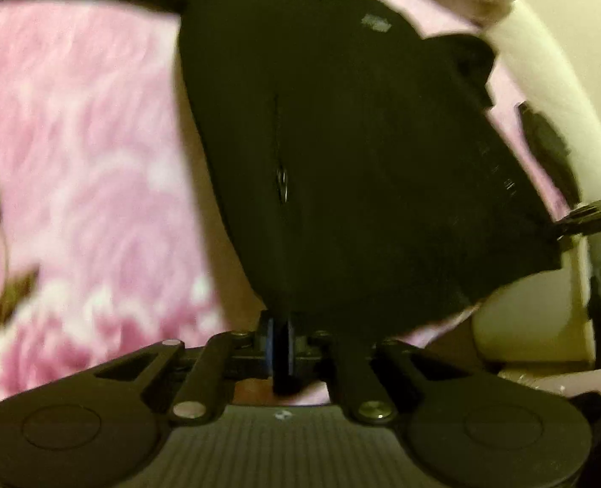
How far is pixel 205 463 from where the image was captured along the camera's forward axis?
0.044m

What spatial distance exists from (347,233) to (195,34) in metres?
0.224

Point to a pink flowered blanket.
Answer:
(76, 163)

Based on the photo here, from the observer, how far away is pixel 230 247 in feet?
0.680

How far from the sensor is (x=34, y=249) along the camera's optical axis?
14.3 cm

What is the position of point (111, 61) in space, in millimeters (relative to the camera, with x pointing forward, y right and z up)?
(200, -163, 160)

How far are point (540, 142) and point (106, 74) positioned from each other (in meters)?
0.974

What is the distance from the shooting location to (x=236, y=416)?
5.9cm

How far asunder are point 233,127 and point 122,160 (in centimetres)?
8.3

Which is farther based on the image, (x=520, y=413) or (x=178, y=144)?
(x=178, y=144)

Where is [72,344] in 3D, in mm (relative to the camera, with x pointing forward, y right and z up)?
(142, -135, -59)

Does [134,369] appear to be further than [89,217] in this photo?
No

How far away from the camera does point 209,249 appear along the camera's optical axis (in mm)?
200

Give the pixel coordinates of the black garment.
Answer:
(339, 149)

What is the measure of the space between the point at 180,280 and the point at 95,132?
129mm

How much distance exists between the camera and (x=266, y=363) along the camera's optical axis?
10.0 cm

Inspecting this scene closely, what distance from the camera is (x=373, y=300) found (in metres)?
0.226

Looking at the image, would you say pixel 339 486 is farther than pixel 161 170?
No

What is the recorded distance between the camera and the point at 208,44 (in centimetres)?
22.2
